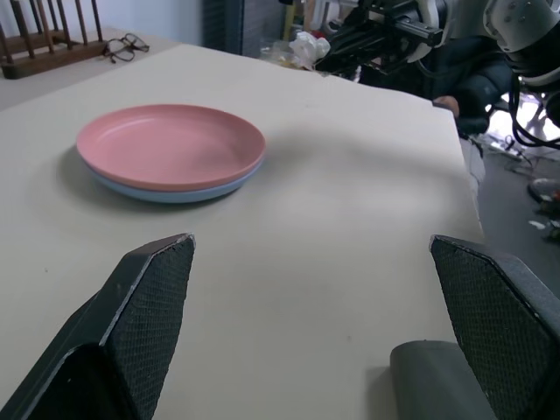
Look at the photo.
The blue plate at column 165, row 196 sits 0.309 m from the camera.
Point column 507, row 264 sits 0.072 m from the camera.
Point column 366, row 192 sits 0.387 m from the camera.
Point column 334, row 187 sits 0.387 m from the camera.
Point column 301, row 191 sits 0.374 m from the camera.
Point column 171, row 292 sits 0.082 m from the camera.
